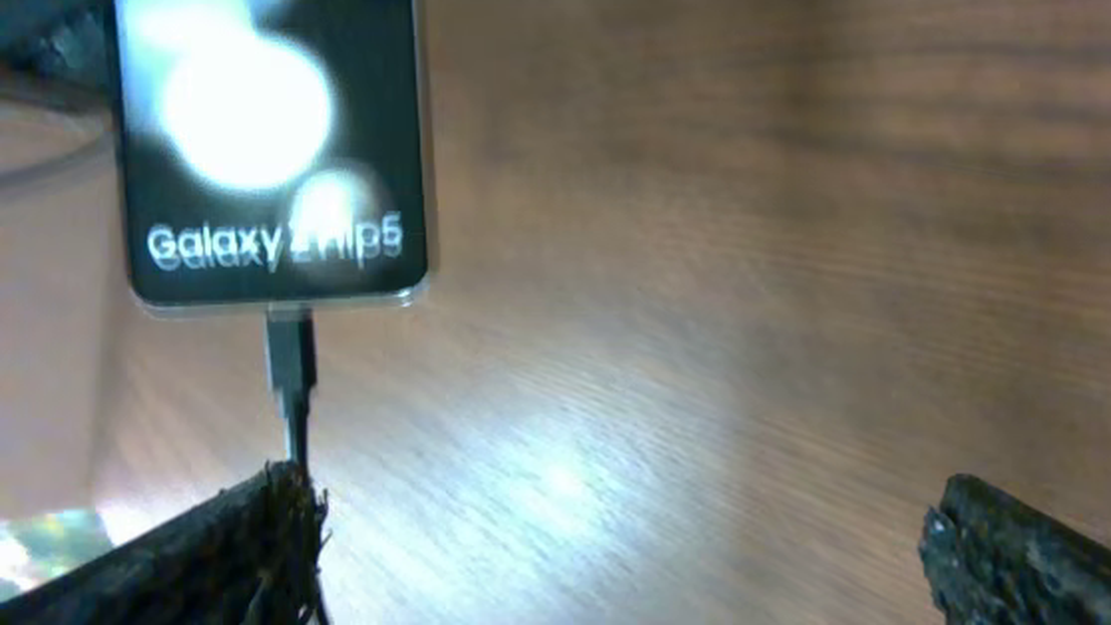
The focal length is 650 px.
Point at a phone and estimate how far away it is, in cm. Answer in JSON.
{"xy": [267, 66], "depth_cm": 14.0}
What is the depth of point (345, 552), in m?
0.293
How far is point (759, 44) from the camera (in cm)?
16.6
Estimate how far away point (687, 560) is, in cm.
17.0
